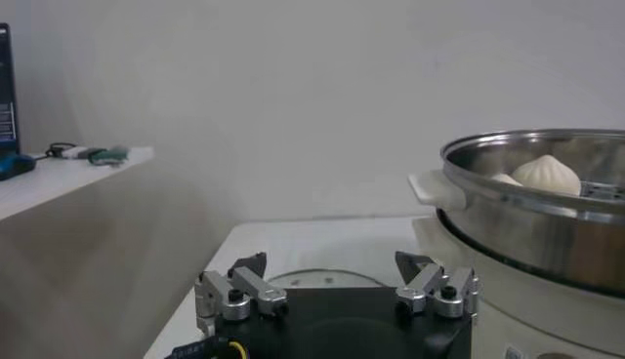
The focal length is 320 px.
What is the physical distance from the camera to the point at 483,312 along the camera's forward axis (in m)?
0.32

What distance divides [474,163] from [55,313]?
3.679ft

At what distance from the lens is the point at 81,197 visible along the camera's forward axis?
0.77 meters

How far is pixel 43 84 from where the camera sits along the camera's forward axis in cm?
69.0

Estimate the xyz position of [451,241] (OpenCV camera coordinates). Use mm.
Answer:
(143, 62, 336)

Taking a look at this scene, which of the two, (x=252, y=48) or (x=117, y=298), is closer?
(x=252, y=48)

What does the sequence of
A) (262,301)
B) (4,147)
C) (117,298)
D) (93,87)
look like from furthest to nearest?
1. (117,298)
2. (93,87)
3. (4,147)
4. (262,301)

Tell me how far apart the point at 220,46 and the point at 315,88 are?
210 millimetres

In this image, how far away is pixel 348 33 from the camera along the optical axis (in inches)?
24.41

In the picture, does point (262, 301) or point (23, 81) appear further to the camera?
point (23, 81)

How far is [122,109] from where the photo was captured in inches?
27.46

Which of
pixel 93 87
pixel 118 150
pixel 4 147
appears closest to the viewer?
pixel 118 150

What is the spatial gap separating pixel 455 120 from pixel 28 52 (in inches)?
35.64

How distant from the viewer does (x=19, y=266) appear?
845 millimetres

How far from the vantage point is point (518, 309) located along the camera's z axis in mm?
282

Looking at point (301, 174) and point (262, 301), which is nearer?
point (262, 301)

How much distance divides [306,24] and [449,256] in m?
0.51

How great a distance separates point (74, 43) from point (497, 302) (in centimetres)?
86.2

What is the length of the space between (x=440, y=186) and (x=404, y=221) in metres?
0.38

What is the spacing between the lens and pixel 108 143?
724 mm

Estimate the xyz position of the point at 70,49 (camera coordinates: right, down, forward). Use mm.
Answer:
(-512, -279, 664)

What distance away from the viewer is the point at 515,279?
273 mm

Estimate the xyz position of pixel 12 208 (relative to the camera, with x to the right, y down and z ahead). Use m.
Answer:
(-0.345, 0.029, 0.361)
